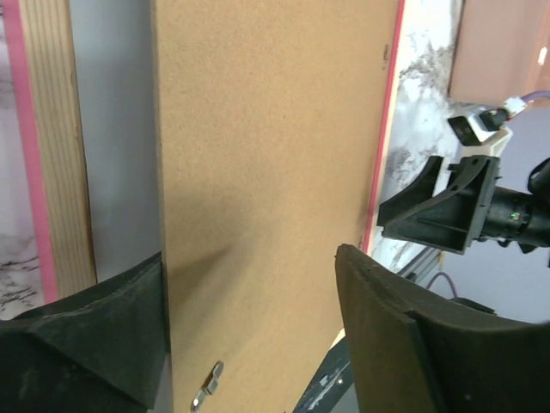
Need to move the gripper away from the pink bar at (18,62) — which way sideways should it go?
Right
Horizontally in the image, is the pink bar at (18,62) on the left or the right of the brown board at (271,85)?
Left
